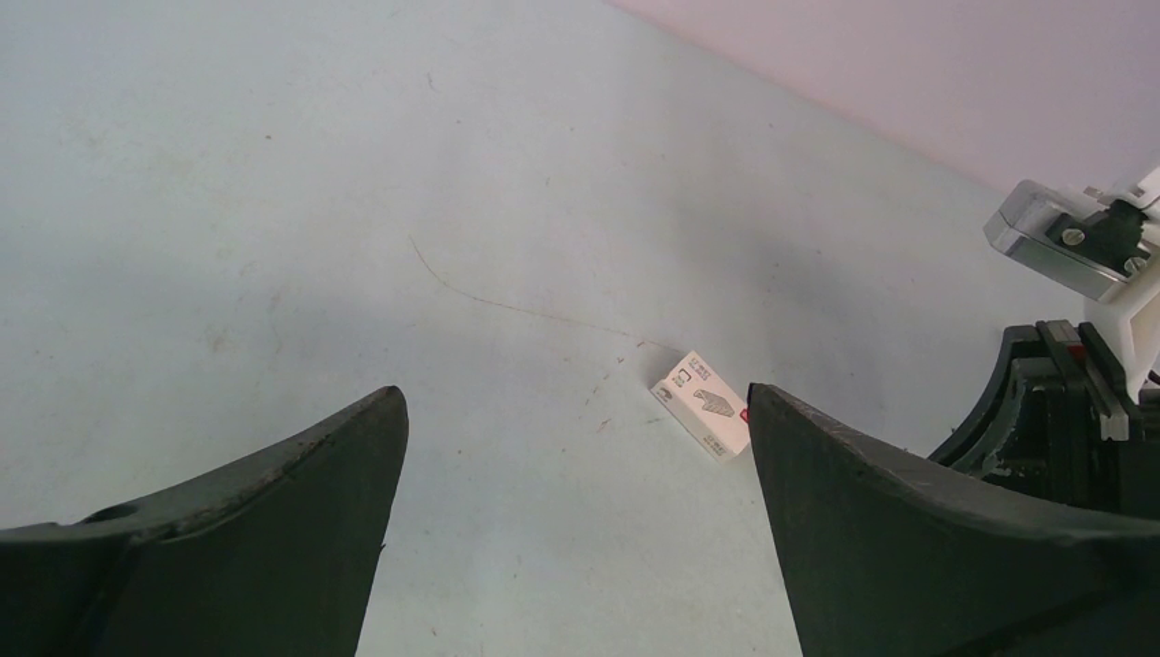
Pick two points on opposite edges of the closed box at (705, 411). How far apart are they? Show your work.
Physical span ≈ 3.2 cm
Endpoints: (686, 430), (730, 388)
Span in the image = √((730 - 686)² + (430 - 388)²) = 61 px
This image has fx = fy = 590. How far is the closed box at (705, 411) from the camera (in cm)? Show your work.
Depth = focal length × physical span / span in the image = 590 × 3.2 / 61 = 31.0 cm
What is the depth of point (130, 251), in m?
0.25
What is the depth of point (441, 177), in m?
0.35
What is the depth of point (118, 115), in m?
0.28
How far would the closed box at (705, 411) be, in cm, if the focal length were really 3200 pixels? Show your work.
Depth = focal length × physical span / span in the image = 3200 × 3.2 / 61 = 167.9 cm
